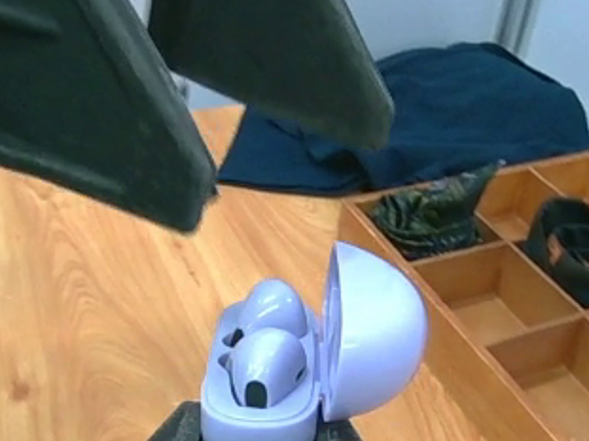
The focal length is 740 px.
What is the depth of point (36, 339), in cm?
49.0
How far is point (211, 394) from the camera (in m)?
0.125
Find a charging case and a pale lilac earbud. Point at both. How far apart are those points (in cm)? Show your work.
Charging case: at (364, 349), depth ≈ 11.7 cm
Pale lilac earbud: at (267, 364), depth ≈ 12.3 cm
Gap in the image plane ≈ 1.6 cm
Depth gap = 12.3 - 11.7 = 0.6 cm
Distance = √(gap in the image plane² + depth gap²) = √(1.6² + 0.6²) = 1.7 cm
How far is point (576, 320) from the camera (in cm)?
46.9
